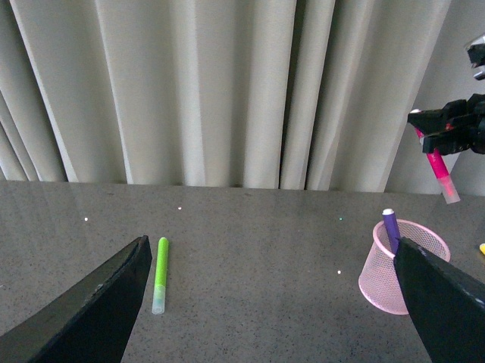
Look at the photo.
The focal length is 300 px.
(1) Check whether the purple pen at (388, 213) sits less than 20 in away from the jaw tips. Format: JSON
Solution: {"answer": true}
